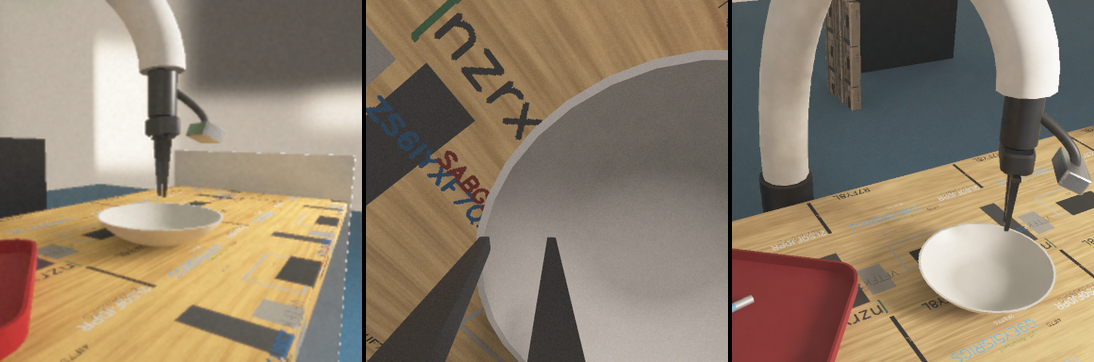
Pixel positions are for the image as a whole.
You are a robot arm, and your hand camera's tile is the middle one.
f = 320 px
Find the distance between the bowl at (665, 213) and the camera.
156 millimeters, roughly.
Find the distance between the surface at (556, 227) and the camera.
158 millimeters, roughly.
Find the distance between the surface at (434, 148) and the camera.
154 millimeters, roughly.
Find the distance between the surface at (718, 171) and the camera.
146 millimeters, roughly.
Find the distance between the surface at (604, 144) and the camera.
137 millimeters, roughly.
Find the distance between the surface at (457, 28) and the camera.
134 millimeters, roughly.
